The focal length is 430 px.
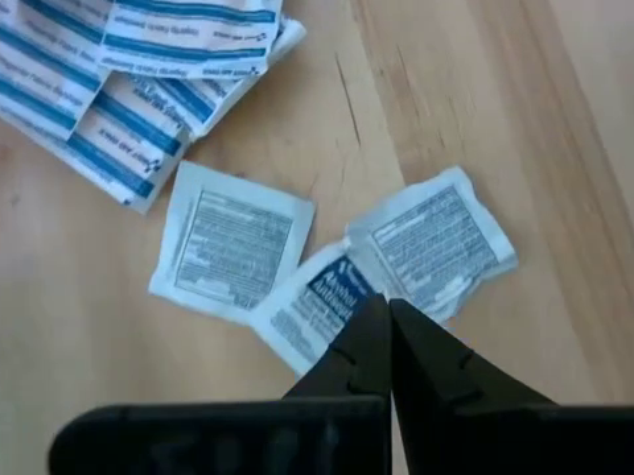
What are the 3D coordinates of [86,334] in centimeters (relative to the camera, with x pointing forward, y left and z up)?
(16.7, 8.6, -3.6)

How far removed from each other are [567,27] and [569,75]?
0.020m

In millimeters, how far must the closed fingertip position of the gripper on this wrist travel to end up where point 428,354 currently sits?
35

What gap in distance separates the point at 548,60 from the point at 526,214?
62mm

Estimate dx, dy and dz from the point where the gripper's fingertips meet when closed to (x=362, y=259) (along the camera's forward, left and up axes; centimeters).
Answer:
(5.0, 0.3, 1.2)

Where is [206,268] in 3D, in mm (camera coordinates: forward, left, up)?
(165, 41, -12)

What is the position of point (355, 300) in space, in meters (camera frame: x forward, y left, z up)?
(0.157, -0.015, -0.023)

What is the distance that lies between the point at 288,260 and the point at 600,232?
119 millimetres

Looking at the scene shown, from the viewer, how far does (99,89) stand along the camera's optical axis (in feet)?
0.527

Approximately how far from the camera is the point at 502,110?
0.160 metres

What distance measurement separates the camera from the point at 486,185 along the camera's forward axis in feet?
0.519

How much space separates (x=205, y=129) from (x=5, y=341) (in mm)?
110

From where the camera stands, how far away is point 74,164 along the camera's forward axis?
0.533 ft

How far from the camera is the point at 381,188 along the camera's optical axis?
16.2cm

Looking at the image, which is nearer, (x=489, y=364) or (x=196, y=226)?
(x=489, y=364)

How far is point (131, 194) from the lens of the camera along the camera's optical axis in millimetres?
160

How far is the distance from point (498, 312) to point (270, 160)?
0.339 ft

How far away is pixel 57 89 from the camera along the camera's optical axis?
0.158m

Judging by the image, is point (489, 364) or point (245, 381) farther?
point (245, 381)

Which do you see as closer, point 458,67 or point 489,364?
point 489,364

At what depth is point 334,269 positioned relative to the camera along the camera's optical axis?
15.8cm

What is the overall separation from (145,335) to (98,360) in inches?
0.77

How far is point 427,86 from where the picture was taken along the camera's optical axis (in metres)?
0.164

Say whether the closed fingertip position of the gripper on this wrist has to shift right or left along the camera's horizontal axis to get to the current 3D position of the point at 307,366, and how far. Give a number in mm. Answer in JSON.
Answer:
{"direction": "left", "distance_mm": 23}

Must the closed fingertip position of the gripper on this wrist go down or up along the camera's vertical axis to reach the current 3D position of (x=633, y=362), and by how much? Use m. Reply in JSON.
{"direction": "down", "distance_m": 0.026}
